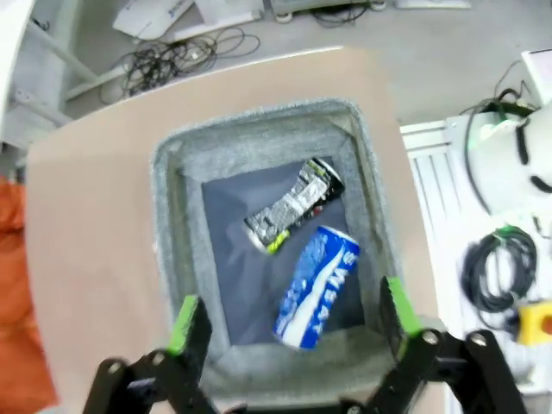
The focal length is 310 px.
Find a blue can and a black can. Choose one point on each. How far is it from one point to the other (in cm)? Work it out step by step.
Blue can: at (317, 284), depth ≈ 30.4 cm
Black can: at (288, 208), depth ≈ 32.2 cm
Offset across the image ≈ 8.1 cm
Depth offset = 32.2 - 30.4 = 1.8 cm
Distance = √(offset across the image² + depth offset²) = √(8.1² + 1.8²) = 8.3 cm
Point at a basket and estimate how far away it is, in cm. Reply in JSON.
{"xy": [260, 122], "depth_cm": 32.6}
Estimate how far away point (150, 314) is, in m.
0.370
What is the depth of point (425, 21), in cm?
126.8
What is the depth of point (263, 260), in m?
0.356
